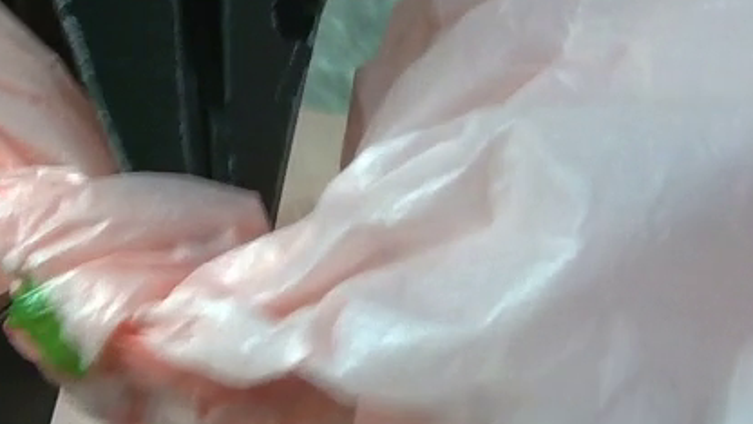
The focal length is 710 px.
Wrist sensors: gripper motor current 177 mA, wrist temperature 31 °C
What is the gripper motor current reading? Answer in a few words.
It reads 177 mA
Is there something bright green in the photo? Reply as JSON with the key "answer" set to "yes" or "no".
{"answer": "yes"}
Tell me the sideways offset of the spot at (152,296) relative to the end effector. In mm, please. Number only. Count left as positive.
14
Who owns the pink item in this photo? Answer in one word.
Unknown
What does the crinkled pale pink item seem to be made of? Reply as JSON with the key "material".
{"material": "thin plastic"}
